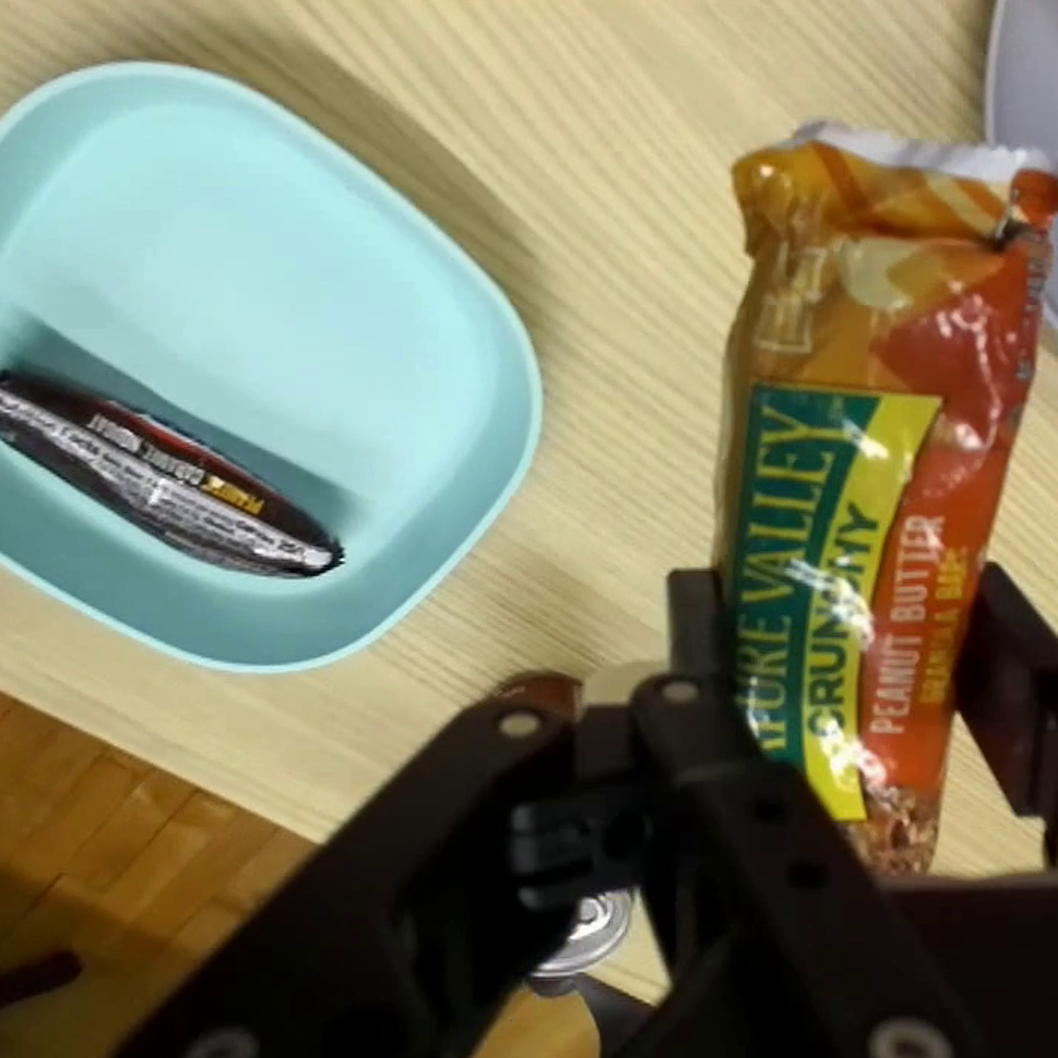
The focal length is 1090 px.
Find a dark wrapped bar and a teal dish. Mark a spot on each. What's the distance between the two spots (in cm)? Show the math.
Dark wrapped bar: at (152, 479), depth ~ 35.8 cm
Teal dish: at (241, 277), depth ~ 35.6 cm
Gap across the image ~ 7.3 cm
Depth gap = 35.8 - 35.6 = 0.2 cm
Straight-line distance = sqrt(gap across the image**2 + depth gap**2) = sqrt(7.3**2 + 0.2**2) = 7.3 cm
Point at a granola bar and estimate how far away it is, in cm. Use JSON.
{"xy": [866, 444], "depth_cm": 13.7}
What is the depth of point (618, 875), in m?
0.124
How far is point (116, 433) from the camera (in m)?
0.353
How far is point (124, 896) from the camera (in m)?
1.416
